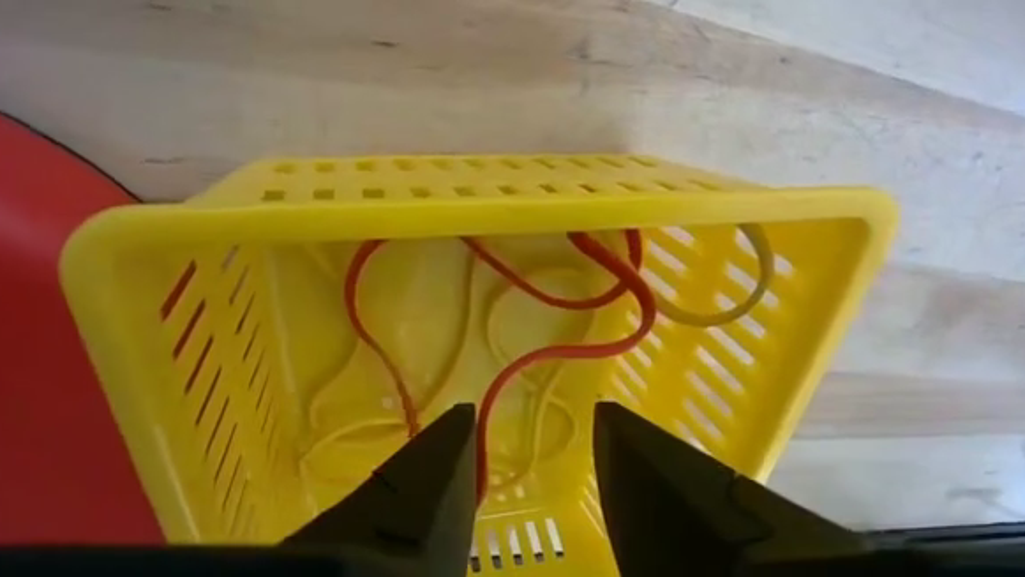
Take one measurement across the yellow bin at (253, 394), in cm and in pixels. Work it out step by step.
Real span ≈ 11.3 cm
Edge pixels: (105, 388), (808, 397)
Apparent span = sqrt((808 - 105)^2 + (397 - 388)^2) = 703 px
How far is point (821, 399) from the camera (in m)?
0.202
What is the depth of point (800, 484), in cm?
23.3
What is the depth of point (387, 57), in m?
0.109
